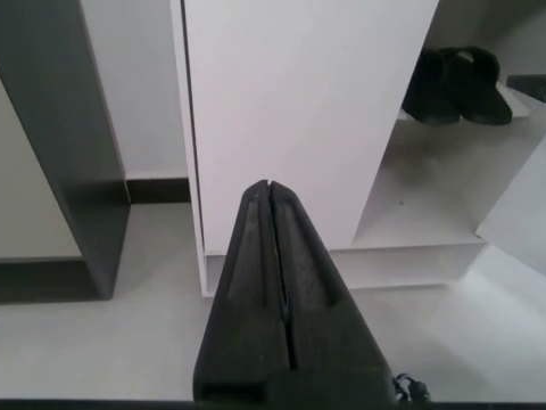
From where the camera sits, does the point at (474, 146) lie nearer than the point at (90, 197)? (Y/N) N
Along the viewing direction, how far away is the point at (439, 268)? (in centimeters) 50.9 cm
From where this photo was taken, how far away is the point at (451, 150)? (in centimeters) 50.8 cm
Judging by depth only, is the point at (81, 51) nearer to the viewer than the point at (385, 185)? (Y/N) Y
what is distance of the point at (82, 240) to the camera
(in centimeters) 37.1 cm
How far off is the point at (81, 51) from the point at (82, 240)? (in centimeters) 20.3 cm
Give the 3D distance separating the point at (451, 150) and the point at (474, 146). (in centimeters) 4.6 cm
